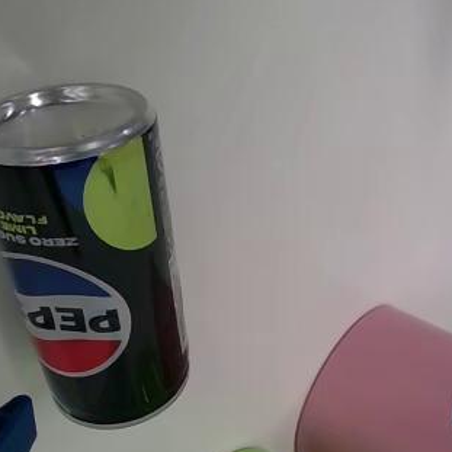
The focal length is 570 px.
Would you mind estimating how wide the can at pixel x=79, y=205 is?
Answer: about 5cm
